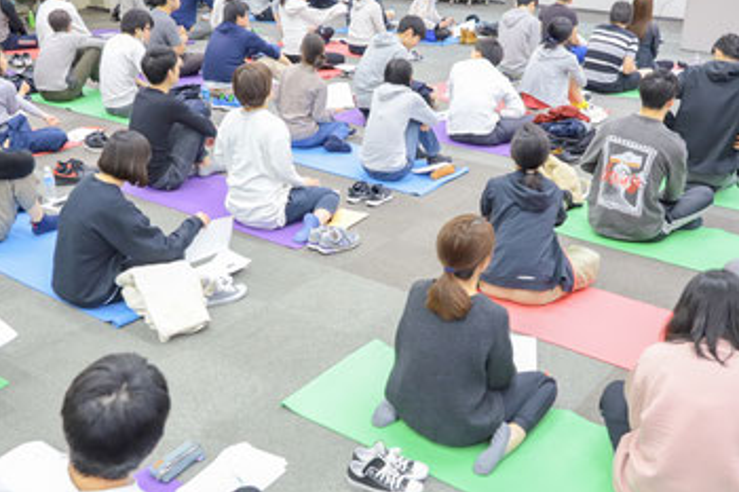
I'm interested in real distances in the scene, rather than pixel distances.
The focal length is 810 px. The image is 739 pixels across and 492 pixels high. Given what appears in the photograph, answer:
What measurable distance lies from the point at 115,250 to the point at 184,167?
69.1 inches

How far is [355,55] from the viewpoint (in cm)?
949

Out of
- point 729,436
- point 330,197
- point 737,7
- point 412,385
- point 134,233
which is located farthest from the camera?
point 737,7

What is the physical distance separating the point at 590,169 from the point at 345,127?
2245mm

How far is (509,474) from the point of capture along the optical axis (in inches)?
120

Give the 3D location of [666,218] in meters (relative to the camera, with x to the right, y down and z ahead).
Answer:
(1.84, -0.17, 5.07)

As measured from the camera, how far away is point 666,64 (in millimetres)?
8844

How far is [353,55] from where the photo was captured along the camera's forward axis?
9.50 m

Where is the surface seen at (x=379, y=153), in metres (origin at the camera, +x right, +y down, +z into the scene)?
(0.07, -0.67, 5.85)

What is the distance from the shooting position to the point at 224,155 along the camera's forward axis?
5085 mm

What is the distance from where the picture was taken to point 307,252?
493cm

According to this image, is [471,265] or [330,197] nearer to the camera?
[471,265]

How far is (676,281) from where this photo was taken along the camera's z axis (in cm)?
462

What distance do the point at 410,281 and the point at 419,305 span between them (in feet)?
5.41

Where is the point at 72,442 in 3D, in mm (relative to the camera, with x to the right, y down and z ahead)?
(-657, 434, 1788)

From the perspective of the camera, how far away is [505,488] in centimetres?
299

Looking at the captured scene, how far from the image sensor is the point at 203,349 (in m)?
3.91

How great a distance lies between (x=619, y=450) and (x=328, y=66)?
6.69 meters

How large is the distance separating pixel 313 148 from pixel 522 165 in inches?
113

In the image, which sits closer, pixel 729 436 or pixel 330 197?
pixel 729 436

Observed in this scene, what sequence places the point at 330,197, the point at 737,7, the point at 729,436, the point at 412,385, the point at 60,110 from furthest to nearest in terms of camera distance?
the point at 737,7 → the point at 60,110 → the point at 330,197 → the point at 412,385 → the point at 729,436

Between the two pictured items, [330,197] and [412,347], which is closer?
[412,347]

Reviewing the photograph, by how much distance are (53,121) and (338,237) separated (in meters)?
2.94
